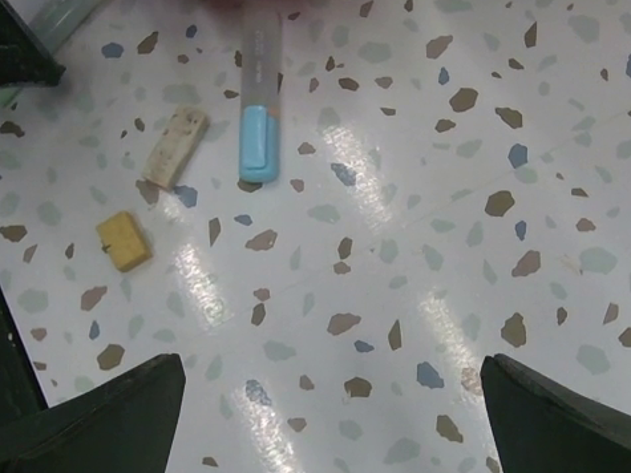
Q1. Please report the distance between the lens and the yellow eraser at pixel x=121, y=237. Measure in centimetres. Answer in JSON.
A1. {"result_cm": 32.4}

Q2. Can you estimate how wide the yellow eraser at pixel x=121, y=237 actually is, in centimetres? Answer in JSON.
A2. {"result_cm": 2.5}

